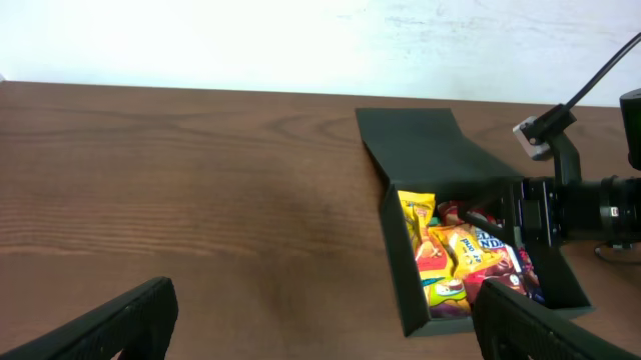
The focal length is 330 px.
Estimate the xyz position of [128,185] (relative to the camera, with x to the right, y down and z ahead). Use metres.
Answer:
(-0.300, 0.007, 0.499)

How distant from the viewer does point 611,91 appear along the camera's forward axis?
715 millimetres

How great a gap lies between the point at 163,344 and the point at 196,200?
16.92 inches

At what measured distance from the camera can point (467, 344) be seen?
0.400m

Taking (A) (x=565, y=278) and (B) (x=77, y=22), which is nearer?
(A) (x=565, y=278)

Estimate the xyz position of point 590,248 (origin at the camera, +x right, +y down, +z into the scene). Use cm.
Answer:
(41.5, 10.5, 49.8)

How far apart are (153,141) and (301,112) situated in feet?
0.881

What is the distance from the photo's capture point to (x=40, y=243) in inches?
17.08

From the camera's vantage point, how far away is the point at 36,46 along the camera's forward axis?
1.957ft

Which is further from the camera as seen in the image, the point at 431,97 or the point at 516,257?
the point at 431,97

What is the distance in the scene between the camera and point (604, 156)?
0.625 m

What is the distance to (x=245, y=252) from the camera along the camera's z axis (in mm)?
450

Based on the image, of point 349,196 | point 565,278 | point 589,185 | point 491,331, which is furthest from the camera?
point 349,196

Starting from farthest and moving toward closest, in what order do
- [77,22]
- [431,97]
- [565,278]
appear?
[431,97] > [77,22] > [565,278]

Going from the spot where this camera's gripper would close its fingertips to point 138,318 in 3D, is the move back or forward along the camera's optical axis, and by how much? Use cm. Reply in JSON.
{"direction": "back", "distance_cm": 1.8}

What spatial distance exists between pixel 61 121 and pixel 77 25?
173mm

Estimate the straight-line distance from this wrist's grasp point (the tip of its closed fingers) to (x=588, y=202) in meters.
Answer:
0.297

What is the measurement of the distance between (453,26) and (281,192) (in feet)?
1.441

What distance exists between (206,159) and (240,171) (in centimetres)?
6.3

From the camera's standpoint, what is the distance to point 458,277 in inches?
16.30

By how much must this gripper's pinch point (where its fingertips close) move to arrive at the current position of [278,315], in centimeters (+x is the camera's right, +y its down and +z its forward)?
(-5.4, 13.4, 30.9)

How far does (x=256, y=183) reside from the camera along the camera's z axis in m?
0.520

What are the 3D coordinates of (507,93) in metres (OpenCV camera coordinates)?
(0.408, -0.194, 0.714)

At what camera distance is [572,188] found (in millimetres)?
298

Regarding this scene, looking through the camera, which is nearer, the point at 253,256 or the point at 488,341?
the point at 488,341

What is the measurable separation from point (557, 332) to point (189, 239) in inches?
18.03

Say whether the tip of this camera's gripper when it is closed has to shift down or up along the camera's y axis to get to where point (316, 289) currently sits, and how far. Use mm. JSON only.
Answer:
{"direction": "down", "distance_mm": 109}
